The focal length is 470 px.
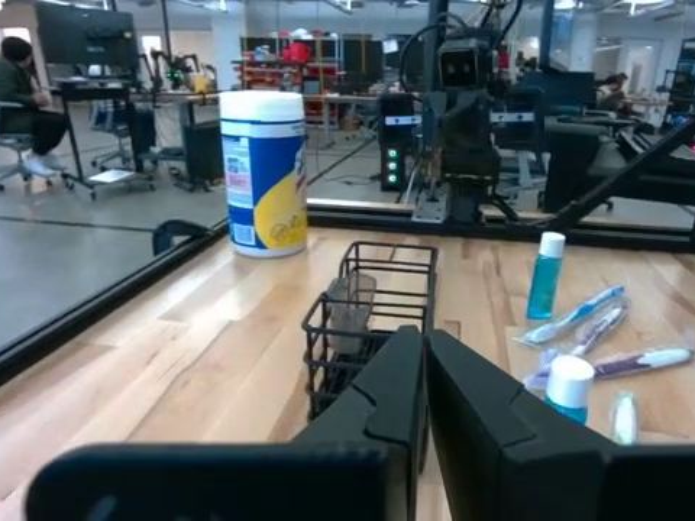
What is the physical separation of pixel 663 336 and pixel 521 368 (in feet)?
0.599

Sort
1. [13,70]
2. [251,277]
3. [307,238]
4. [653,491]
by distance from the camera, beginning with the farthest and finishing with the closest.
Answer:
[13,70]
[307,238]
[251,277]
[653,491]

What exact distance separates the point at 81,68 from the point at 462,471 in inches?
179.57

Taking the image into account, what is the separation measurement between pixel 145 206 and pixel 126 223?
43.1 cm

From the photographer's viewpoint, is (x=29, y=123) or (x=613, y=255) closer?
(x=613, y=255)

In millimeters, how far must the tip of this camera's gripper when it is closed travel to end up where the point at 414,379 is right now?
31

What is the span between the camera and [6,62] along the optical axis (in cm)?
361.6

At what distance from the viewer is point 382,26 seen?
169.54 inches

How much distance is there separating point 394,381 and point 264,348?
0.408 meters

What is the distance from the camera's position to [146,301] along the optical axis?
1.853 ft

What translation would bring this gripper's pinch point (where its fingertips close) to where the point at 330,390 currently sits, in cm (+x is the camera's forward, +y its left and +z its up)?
(27.6, 3.1, -8.6)

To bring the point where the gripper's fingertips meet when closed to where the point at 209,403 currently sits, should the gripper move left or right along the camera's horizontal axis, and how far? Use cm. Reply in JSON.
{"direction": "left", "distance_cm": 13.1}

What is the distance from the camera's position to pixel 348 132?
454.9cm

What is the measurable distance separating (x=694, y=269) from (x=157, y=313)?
0.730 metres

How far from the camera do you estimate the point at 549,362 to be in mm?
431

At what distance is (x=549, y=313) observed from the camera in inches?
20.12

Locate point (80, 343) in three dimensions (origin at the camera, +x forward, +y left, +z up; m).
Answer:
(0.481, 0.264, -0.083)

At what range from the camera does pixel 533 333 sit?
47.7 centimetres

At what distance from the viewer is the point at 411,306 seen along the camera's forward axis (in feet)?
1.702

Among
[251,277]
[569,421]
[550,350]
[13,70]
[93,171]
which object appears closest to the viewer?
[569,421]

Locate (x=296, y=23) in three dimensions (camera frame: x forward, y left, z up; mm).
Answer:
(4404, 470, 2200)

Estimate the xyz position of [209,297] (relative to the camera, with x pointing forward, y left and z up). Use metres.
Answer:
(0.576, 0.165, -0.045)

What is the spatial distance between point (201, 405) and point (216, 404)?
11 mm

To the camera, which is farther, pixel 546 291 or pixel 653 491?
pixel 546 291

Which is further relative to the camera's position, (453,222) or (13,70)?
(13,70)

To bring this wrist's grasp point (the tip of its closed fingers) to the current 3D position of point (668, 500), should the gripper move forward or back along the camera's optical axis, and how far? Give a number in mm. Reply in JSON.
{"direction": "back", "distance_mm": 74}

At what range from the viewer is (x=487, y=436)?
6.3cm
